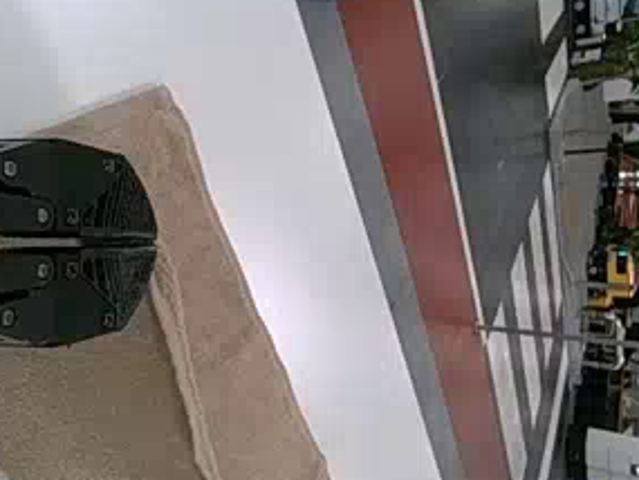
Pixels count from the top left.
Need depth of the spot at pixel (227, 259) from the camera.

around 38 cm

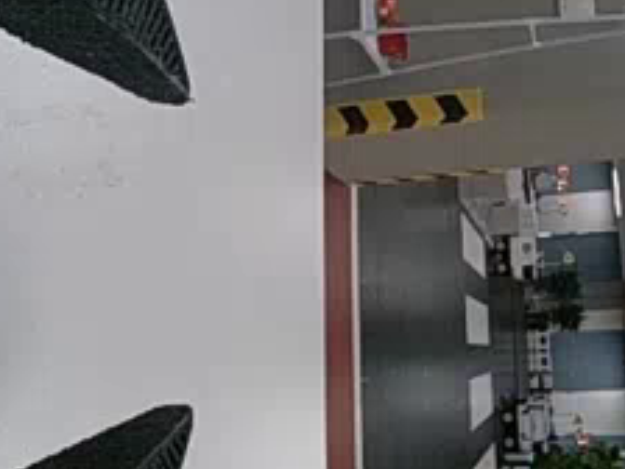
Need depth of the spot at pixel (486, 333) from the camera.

around 795 cm

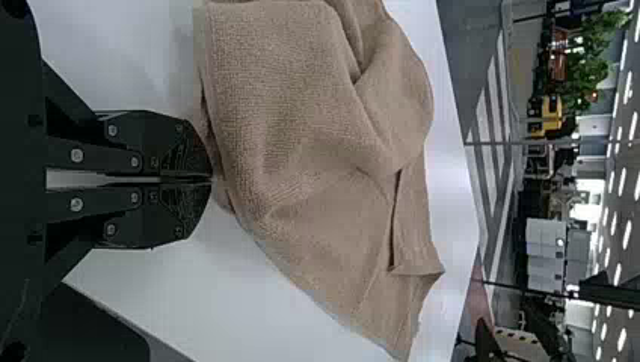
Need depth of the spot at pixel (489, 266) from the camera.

around 545 cm

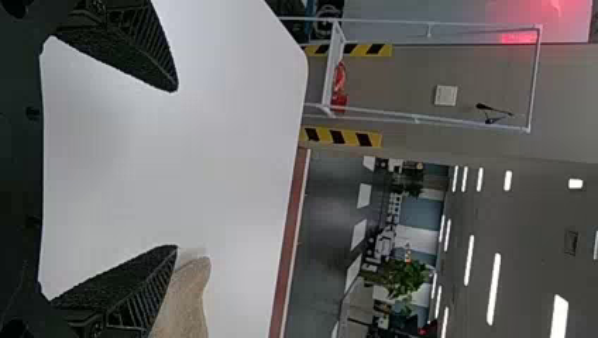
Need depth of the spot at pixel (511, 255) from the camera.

around 497 cm

